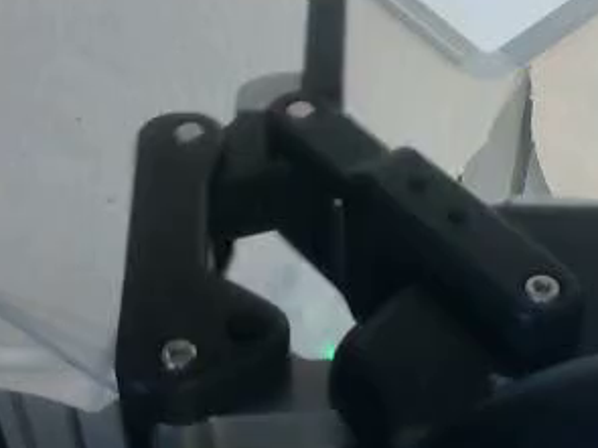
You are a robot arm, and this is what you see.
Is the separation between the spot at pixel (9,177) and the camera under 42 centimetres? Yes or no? no
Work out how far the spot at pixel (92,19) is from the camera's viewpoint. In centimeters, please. The depth is 68.8 centimetres.
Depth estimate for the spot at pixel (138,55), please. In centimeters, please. 70.6 centimetres or so.
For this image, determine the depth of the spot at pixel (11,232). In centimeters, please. 83.8 centimetres or so.
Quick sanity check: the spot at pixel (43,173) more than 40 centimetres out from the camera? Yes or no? yes
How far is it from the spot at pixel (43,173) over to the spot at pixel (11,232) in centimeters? I get 6.8 centimetres.
